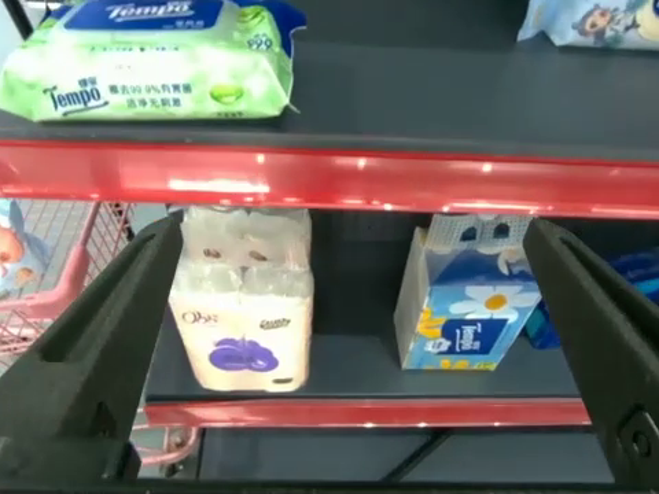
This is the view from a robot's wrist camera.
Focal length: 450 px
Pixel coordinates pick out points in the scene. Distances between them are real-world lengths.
[INFO] pixel (210, 109) to pixel (242, 135) dist: 25 millimetres
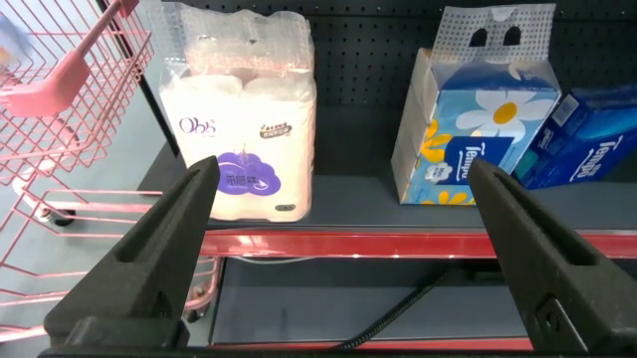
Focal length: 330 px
[INFO] pixel (441, 44) to pixel (284, 121) dist: 187 millimetres
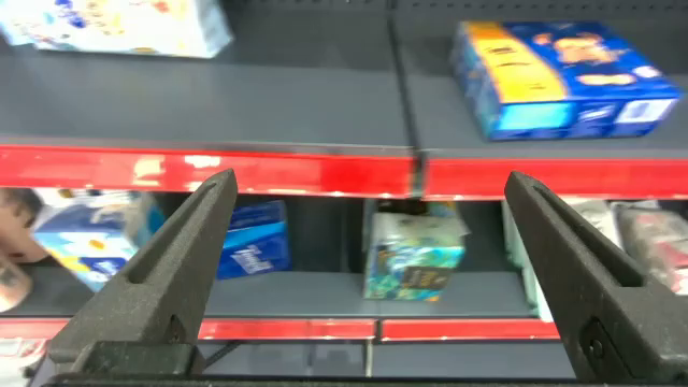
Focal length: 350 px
[INFO] pixel (457, 268) to pixel (84, 142) dist: 639 millimetres
